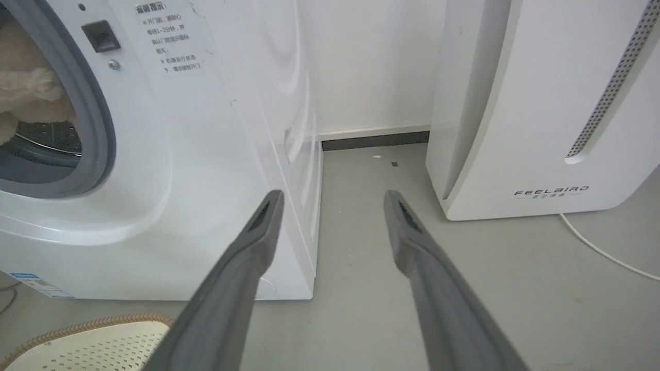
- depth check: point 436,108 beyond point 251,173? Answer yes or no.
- yes
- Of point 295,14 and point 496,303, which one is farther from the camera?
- It would be point 295,14.
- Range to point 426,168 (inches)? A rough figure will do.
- 29 inches from the camera.
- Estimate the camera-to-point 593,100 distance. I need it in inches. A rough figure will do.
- I'd say 14 inches.
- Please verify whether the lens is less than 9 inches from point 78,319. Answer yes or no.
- no
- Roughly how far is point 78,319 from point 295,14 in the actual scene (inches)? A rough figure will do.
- approx 32 inches
